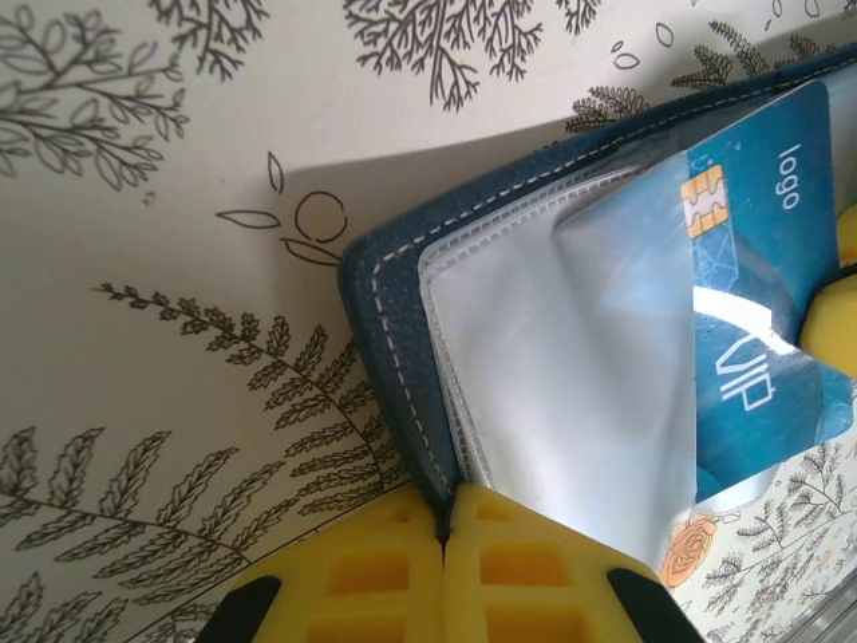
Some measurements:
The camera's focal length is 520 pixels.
The light blue credit card seen at (766, 302) has a depth from the camera of 10.4 centimeters.
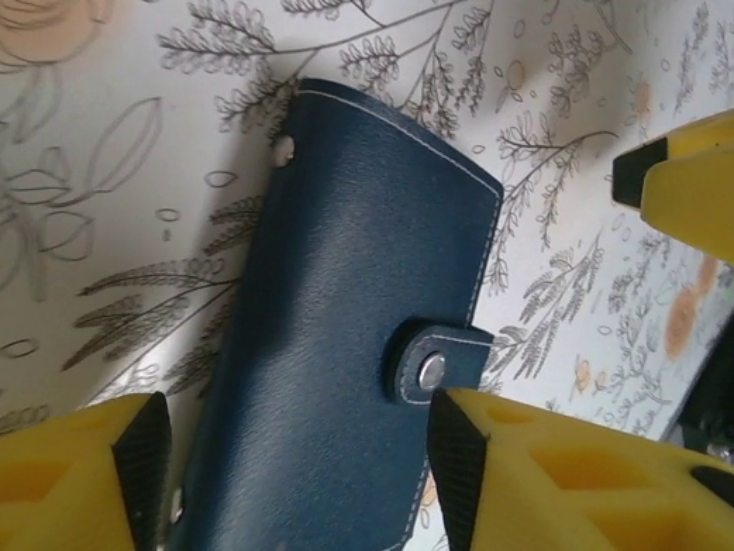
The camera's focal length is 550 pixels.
The navy card holder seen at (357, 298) has a depth from the camera of 11.8 centimeters.
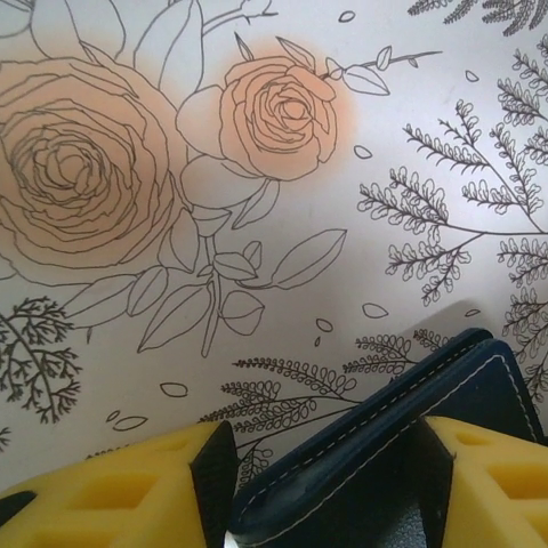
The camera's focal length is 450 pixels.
The card holder seen at (402, 434) has a depth from the camera of 9.4 centimeters.
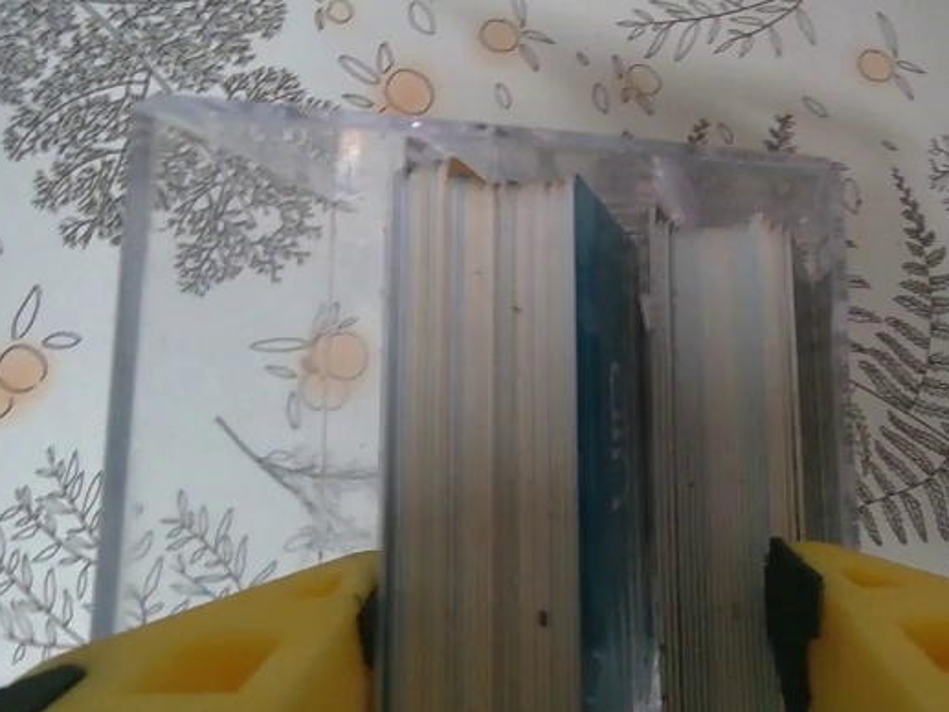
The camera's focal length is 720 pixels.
The credit cards have a depth from the camera of 8.3 centimeters.
